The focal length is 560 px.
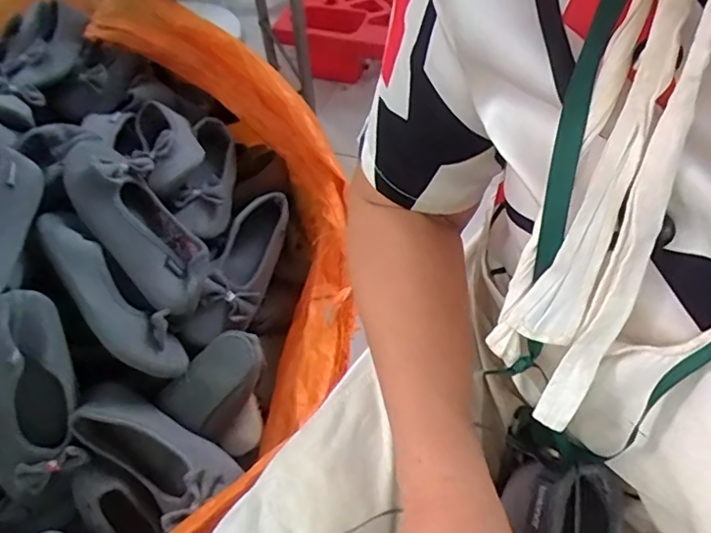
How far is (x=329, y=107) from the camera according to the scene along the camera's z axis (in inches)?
53.98

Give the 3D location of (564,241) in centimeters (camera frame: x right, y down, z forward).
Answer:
(8.4, -1.0, 22.5)

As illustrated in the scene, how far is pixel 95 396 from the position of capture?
0.63 metres

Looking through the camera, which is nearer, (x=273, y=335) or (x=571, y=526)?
(x=571, y=526)

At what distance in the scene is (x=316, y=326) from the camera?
2.174 ft

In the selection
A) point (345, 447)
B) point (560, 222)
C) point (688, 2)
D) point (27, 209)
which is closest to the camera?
point (688, 2)

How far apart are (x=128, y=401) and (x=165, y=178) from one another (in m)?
0.29

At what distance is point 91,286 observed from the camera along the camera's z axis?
2.055 feet

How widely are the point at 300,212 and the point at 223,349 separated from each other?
30.9cm

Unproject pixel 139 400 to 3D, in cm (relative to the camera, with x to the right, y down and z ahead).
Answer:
(-24.8, 15.4, 64.3)

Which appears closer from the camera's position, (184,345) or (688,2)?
(688,2)

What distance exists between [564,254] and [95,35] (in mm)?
1035

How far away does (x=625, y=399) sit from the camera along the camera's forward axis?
0.885ft

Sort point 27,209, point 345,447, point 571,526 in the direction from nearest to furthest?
1. point 571,526
2. point 345,447
3. point 27,209

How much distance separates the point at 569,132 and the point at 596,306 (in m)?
0.07

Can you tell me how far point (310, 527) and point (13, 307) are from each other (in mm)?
423

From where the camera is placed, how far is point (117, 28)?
3.471ft

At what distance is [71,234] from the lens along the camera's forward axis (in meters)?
0.66

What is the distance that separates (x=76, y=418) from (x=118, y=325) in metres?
0.11

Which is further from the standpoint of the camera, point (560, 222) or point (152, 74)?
point (152, 74)

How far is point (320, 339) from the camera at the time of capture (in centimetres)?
65.2

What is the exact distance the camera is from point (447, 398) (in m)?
0.30

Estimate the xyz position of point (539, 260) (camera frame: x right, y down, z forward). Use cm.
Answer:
(7.7, -0.3, 23.4)
